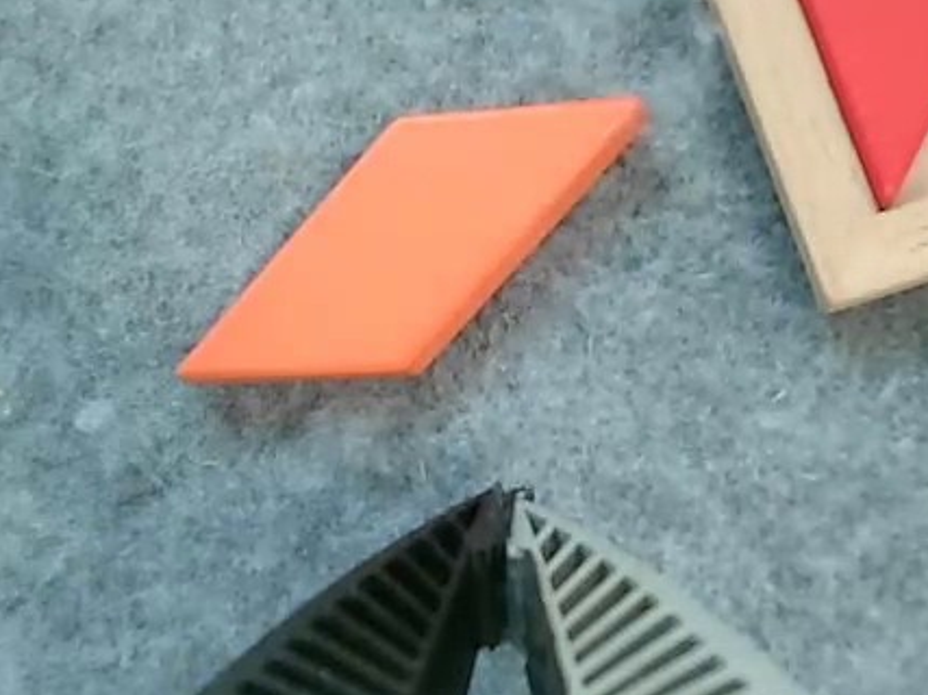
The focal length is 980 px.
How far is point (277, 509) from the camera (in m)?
0.14
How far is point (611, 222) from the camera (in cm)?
13.5
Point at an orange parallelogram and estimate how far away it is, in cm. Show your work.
Pixel: (418, 239)
Opposite edges: (342, 178), (483, 305)
Size in the image = sqrt((483 - 342)**2 + (305 - 178)**2) = 190 px
True size ~ 2.6 cm
Distance = focal length * true size / size in the image = 980 * 2.6 / 190 = 13.4 cm
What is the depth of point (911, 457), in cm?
12.6
